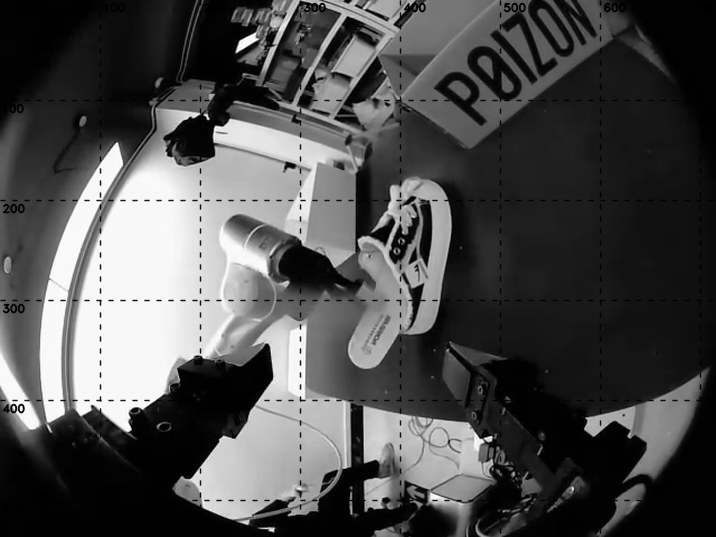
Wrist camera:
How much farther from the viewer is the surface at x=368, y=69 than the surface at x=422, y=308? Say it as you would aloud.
One hundred forty-six centimetres
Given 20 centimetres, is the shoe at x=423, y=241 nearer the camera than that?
No
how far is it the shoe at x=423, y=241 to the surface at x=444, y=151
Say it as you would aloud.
Twenty centimetres
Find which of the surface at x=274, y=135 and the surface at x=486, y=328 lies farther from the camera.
The surface at x=274, y=135
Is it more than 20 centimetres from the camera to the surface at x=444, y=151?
Yes
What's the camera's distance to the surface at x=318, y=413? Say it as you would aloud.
One hundred fifty-four centimetres
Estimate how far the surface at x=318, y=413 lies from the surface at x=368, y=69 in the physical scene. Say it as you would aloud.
Three hundred sixteen centimetres
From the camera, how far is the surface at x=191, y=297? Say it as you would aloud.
One hundred thirty-six centimetres
